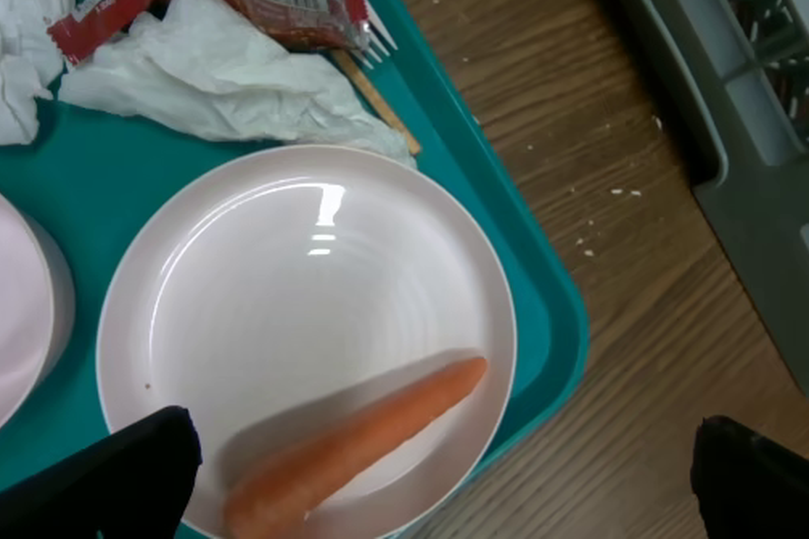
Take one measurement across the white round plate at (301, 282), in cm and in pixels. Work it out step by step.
Actual size ≈ 18.6 cm
Opposite edges: (97, 341), (517, 341)
Size in pixels = 517 - 97 = 420 px
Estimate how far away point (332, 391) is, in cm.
25.8
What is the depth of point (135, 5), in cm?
21.9
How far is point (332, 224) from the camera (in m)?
0.259
